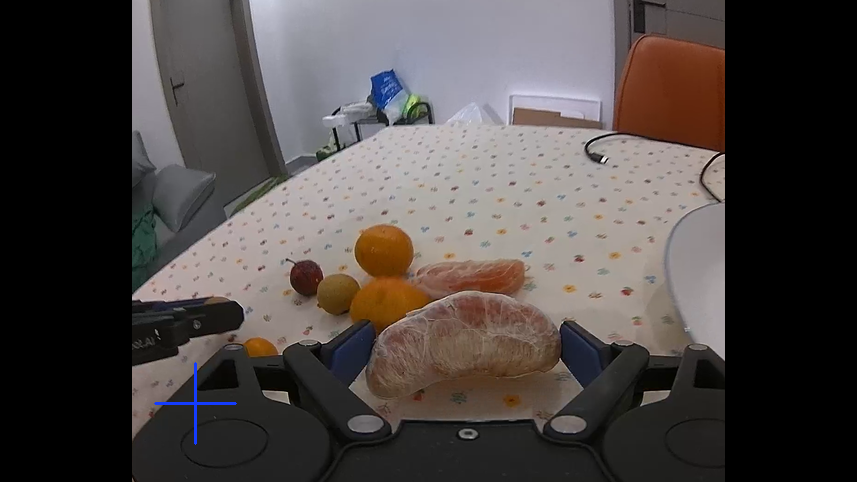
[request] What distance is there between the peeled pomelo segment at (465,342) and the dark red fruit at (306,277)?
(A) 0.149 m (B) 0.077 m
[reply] A
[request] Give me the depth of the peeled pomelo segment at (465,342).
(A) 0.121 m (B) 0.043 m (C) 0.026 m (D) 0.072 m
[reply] A
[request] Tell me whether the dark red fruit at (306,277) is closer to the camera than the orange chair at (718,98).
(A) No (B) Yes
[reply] B
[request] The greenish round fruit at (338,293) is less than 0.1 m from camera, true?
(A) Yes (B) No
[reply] B
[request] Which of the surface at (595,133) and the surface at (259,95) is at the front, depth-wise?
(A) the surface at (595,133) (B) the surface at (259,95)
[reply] A
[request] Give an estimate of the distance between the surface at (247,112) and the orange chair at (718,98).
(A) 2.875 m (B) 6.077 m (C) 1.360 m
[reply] A
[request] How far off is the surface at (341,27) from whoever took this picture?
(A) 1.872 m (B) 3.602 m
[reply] A
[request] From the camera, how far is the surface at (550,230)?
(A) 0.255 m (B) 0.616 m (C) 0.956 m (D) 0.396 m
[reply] A
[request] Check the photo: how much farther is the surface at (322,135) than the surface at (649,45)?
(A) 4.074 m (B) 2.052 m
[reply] B
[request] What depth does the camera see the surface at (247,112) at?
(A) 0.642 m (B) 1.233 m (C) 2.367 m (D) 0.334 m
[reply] C
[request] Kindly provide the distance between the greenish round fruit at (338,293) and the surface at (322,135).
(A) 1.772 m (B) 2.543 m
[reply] B
